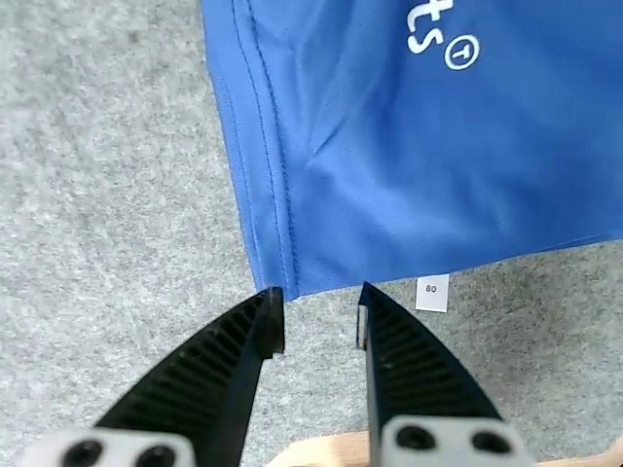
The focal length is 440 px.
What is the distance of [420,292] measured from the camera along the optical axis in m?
0.214

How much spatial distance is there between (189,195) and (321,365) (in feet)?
0.374

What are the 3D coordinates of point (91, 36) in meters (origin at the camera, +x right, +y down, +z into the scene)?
(-0.075, -0.070, 0.161)

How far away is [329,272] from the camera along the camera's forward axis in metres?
0.198

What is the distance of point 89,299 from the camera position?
213 millimetres

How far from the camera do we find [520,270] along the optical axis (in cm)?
20.8

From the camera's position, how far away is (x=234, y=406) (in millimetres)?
95

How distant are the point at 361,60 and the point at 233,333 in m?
0.109

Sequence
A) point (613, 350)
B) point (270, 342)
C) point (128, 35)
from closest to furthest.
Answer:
point (270, 342)
point (128, 35)
point (613, 350)

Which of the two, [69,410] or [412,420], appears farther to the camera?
[69,410]

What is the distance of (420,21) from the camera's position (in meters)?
0.161

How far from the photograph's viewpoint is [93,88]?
0.552ft

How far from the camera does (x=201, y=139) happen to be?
0.178 metres

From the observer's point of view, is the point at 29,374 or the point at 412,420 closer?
the point at 412,420

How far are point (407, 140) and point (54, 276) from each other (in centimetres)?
17.1

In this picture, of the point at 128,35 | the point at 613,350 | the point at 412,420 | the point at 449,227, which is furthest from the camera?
the point at 613,350

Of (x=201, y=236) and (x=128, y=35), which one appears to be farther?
(x=201, y=236)

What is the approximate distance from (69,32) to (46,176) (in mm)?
59

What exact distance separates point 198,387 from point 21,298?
6.50 inches

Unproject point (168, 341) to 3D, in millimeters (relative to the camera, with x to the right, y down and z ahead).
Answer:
(-66, 57, 226)

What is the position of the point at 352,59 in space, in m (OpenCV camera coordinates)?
(0.020, -0.062, 0.163)

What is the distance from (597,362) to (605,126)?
0.133 metres

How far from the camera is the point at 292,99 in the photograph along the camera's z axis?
0.164 m
